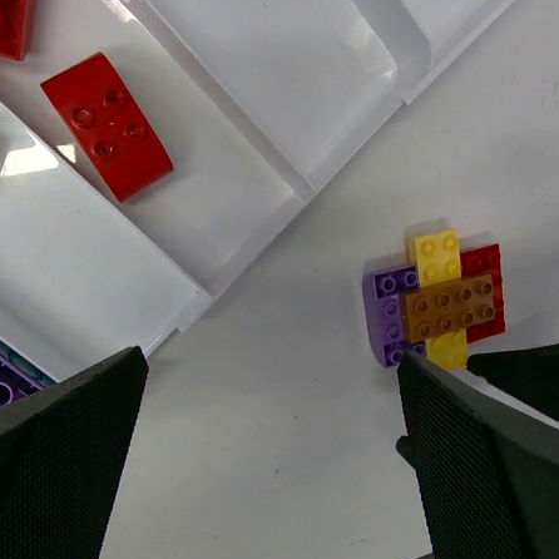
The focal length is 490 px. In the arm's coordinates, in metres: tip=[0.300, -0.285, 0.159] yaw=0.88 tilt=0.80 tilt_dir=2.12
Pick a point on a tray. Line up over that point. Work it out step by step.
Tray: pixel (267, 108)
Going straight down, the gripper lands at: (207, 301)
Error right in the image ≈ 0.037 m
Error up in the image ≈ 0.107 m
Image right, in the arm's axes = (cos(yaw), sin(yaw)) = (cos(0.88), sin(0.88)) = (0.637, 0.771)
Image up, in the arm's axes = (-sin(yaw), cos(yaw)) = (-0.771, 0.637)
Move = error right × image right + error up × image up = 0.037 × (0.637, 0.771) + 0.107 × (-0.771, 0.637) = (-0.059, 0.097) m
Target = tip + move = (0.300, -0.285) + (-0.059, 0.097) = (0.241, -0.188) m
Distance to move = √((-0.059)² + 0.097²) = 0.114 m
Lined up before moving (within 0.02 m)? 0.114 ≥ 0.02, so no
